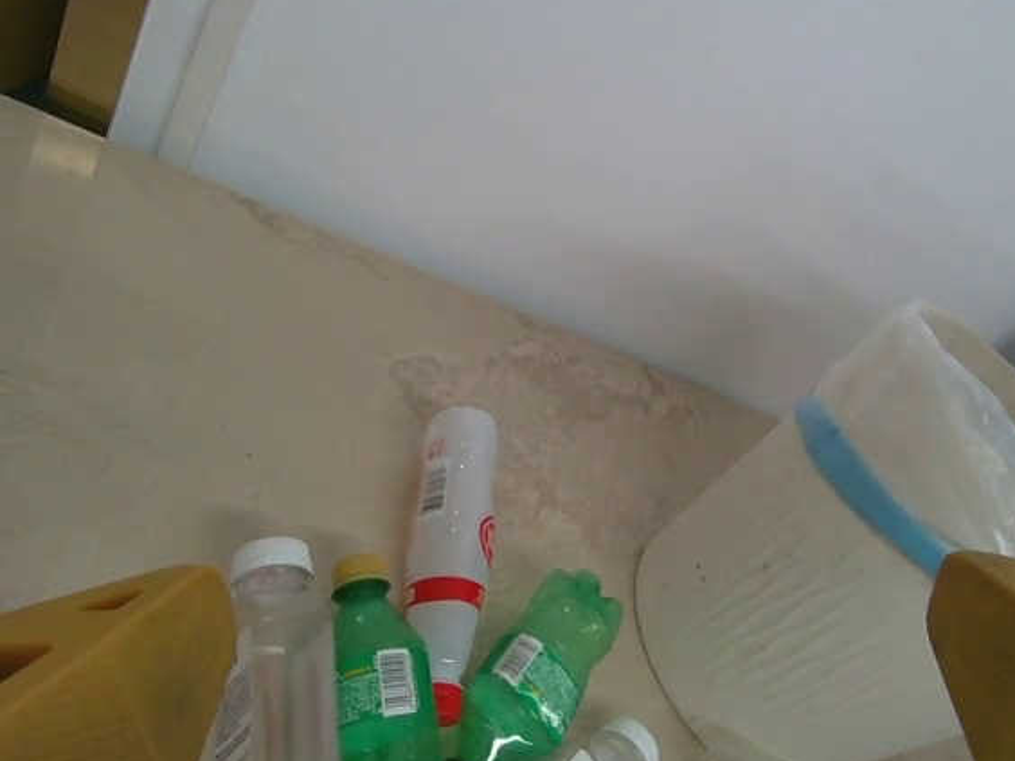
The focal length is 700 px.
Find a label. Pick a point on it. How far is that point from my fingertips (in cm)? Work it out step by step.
Where the fingertips would meet: pixel (574, 589), depth ≈ 9.4 cm
Label: pixel (533, 671), depth ≈ 40.1 cm
Ahead = object depth − fingertip depth = 40.1 − 9.4 = 30.7 cm
Right of the fingertips ≈ -2.1 cm
Down from the fingertips ≈ 16.0 cm
Straight-line distance = √(ahead² + right² + down²) = √(30.7² + (-2.1)² + 16.0²) = 34.7 cm
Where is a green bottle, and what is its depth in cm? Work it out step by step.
Position in the image: (389, 729)
Opposite edges: (337, 664), (427, 660)
Apparent span = √((427 − 337)² + (664 − 660)²) = 90 px
Actual span ≈ 4.5 cm
Distance = focal length × actual span / apparent span = 700 × 4.5 / 90 = 35.0 cm
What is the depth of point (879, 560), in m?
0.402
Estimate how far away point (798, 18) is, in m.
0.591
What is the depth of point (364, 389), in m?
0.543
